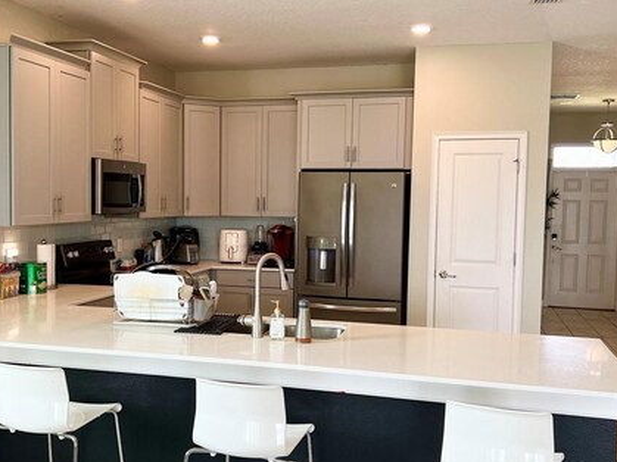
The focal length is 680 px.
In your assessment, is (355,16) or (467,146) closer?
(355,16)

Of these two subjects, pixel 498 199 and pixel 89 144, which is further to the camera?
pixel 498 199

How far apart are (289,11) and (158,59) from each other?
79.3 inches

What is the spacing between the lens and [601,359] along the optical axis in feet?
9.07

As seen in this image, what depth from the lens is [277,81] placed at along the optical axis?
252 inches

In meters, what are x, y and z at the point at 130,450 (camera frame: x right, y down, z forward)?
(-0.82, 1.01, 3.05)

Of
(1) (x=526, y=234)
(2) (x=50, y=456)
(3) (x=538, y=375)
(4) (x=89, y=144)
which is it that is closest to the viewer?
(3) (x=538, y=375)

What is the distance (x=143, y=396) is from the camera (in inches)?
119

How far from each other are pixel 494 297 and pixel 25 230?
351 cm

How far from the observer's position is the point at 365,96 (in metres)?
5.69

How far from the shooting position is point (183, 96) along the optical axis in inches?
241

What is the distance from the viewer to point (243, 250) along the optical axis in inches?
247

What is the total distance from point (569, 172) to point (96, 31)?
7.16 m

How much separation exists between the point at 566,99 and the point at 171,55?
15.6 ft

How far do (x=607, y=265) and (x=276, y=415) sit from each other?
8.51 metres

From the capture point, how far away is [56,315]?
3.43 meters

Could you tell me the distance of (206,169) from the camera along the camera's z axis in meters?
6.22

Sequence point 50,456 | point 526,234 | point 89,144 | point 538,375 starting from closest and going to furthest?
point 538,375 < point 50,456 < point 89,144 < point 526,234

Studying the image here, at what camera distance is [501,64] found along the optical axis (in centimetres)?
528

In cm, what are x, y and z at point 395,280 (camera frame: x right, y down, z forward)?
(69, 40, 549)

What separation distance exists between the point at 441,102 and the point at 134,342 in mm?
3442

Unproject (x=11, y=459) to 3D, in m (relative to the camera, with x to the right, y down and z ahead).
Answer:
(-1.45, 1.12, 3.20)
